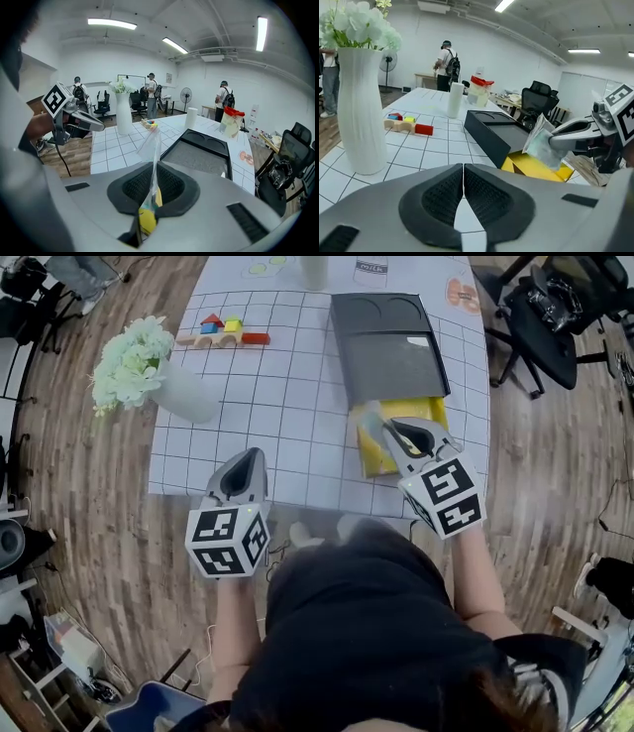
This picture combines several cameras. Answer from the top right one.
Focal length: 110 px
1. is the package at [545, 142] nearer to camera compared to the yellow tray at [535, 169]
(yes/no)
Yes.
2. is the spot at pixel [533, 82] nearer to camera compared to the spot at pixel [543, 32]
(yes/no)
Yes.
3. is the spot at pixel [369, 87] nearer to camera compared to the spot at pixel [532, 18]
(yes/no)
Yes.
